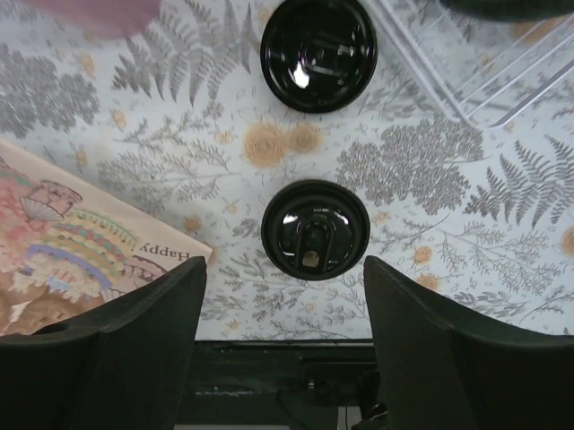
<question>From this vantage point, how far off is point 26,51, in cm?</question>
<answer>34.4</answer>
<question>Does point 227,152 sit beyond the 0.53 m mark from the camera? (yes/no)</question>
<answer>No</answer>
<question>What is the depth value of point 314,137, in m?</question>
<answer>0.364</answer>
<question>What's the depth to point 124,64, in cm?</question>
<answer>34.6</answer>
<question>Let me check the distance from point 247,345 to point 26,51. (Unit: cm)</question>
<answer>39.5</answer>
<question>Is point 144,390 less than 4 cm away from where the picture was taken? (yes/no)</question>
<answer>No</answer>
